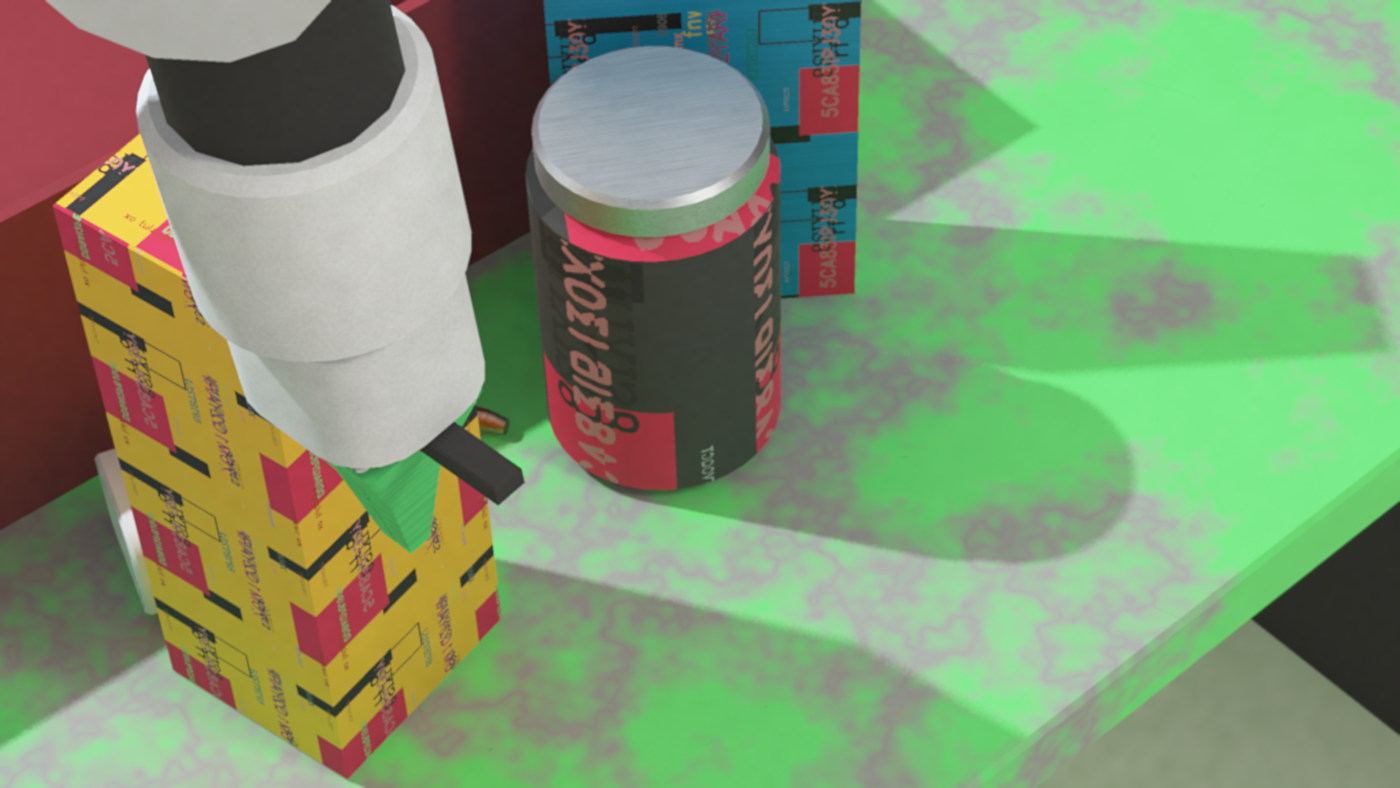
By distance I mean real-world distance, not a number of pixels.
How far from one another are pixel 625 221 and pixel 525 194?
0.16 m

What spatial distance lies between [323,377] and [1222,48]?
538 millimetres

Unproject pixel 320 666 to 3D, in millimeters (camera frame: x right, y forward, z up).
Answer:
(-106, 838, -76)

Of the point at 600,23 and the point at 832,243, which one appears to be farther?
the point at 832,243

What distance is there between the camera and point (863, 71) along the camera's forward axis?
107.9 centimetres

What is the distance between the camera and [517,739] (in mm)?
887

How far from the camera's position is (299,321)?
61.5cm

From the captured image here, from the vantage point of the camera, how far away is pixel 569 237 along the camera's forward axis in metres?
0.87

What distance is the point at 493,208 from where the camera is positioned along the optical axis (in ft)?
3.31

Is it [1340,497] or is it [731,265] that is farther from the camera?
[1340,497]

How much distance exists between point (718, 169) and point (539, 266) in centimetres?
7.1

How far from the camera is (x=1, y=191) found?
1.04 metres

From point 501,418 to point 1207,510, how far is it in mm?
226

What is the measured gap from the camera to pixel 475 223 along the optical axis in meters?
1.01

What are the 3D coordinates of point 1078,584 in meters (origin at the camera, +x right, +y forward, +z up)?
(0.117, 0.921, -0.059)

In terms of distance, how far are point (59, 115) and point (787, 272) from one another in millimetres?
275

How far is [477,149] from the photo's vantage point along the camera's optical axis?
3.230 feet

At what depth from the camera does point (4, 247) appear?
0.87 m

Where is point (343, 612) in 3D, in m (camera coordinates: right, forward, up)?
(-0.099, 0.831, -0.061)

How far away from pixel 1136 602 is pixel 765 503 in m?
0.12
